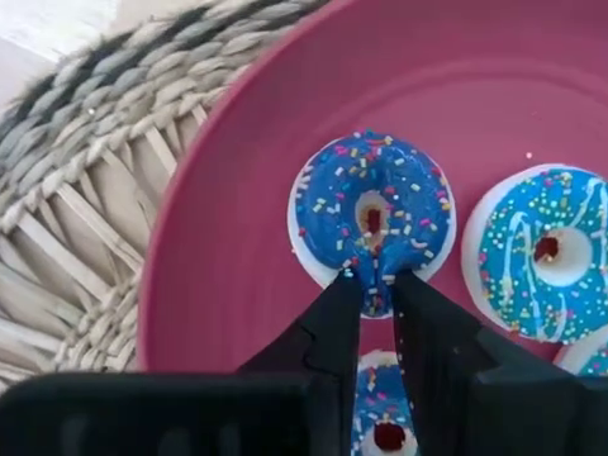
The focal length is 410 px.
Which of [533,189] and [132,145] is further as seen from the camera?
[132,145]

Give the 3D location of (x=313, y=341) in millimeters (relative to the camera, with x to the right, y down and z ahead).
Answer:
(2, 18, 67)

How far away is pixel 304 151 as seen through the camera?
0.114 meters

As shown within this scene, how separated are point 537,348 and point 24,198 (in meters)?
0.166

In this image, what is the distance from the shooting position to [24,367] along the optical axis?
0.467ft

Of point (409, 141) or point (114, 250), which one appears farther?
point (114, 250)

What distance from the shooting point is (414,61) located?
10.6cm

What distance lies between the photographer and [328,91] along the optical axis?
10.9 centimetres

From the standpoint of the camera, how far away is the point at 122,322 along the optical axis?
13.7 centimetres

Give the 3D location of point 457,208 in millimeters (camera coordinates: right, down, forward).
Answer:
(46, -6, 118)

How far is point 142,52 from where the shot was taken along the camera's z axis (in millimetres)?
129

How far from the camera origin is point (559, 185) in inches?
3.93

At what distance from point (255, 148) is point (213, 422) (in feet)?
0.271

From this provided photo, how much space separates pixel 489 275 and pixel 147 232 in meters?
0.103

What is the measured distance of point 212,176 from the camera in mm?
106

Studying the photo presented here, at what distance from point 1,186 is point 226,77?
0.078m

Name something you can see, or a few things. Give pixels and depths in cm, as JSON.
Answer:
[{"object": "red plate", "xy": [253, 152], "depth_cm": 10.9}, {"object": "small blue donut", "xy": [373, 219], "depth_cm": 10.7}]

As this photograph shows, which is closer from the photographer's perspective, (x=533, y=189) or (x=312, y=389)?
(x=312, y=389)
